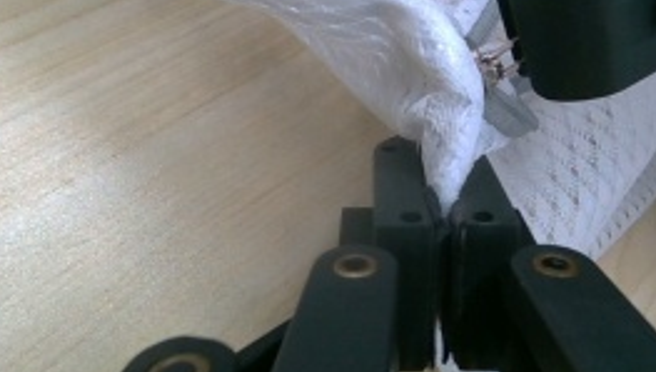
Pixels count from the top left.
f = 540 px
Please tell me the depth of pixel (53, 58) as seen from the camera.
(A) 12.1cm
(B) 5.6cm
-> A
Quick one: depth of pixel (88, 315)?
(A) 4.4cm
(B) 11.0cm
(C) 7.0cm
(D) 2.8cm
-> B
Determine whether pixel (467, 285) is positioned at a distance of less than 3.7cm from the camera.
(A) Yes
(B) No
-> B
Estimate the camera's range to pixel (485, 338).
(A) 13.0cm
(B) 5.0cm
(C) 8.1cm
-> C
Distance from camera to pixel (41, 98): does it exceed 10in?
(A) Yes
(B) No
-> B
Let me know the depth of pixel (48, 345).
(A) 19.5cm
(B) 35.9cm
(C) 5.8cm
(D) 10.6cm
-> D
